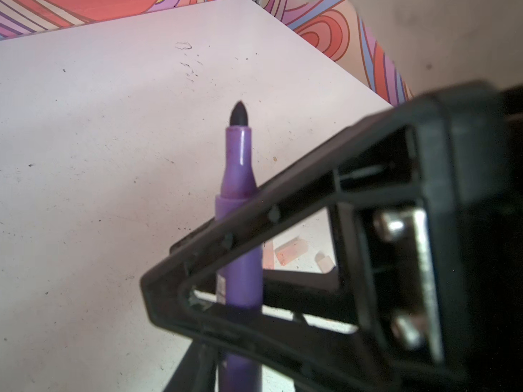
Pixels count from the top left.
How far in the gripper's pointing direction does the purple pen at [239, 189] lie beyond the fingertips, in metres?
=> About 0.01 m.
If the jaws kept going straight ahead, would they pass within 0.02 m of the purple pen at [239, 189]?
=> No.
